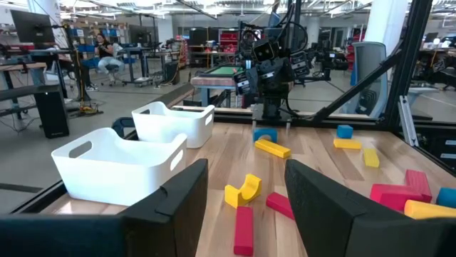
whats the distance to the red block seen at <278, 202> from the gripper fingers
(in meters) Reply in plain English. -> The gap between the jaw tips and the red block seen at <278, 202> is about 0.275 m.
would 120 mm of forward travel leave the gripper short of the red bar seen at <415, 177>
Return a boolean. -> True
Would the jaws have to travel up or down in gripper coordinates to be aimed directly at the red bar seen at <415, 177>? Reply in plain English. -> To aim directly at the red bar seen at <415, 177>, the end effector must shift, in its own frame, down.
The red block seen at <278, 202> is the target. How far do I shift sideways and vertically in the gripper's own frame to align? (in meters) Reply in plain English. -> To center the red block seen at <278, 202> on the tool axis, the gripper moves 0.065 m right and 0.172 m down.
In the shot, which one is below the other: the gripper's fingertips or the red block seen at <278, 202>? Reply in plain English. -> The red block seen at <278, 202> appears below the gripper's fingertips in the shot.
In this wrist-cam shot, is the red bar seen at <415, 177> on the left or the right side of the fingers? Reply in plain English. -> Measured against the claw, the red bar seen at <415, 177> lies right.
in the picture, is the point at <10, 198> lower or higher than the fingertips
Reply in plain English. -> In the picture, the point at <10, 198> appears lower than the fingertips.
